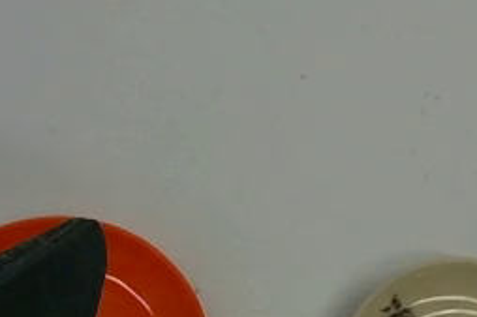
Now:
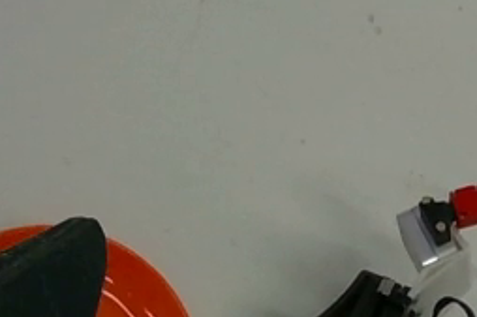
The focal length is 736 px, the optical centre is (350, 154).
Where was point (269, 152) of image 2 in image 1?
[267, 94]
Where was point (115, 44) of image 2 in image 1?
out of view
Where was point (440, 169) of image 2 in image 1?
[456, 88]
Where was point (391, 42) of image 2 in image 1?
out of view
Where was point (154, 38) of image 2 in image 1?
out of view
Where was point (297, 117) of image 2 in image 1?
[295, 51]
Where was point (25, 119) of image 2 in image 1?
[2, 92]
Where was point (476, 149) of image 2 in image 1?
out of view
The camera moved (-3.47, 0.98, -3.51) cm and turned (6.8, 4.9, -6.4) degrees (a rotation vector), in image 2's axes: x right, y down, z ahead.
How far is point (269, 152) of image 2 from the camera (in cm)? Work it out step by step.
Match in image 1: (267, 94)
Lens distortion: small
Corrected for the turn = (267, 94) rotated by (-6.8, -4.9, 6.4) degrees = (205, 169)
Parallax in x = 205 - 269 = -64 px
Pixels from centre = 205 - 350 = -145 px
Depth = (focal length × move right - pixels from centre × move ahead) / parallax = (736 × (-3.47) - (-145) × (-3.51)) / (-64) = (-2553.92 - 508.95) / (-64) = -3062.87 / (-64) = 47.9 cm
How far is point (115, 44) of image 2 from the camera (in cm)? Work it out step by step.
Match in image 1: out of view, so can't triangulate
Depth by eye ≈ 47.0 cm
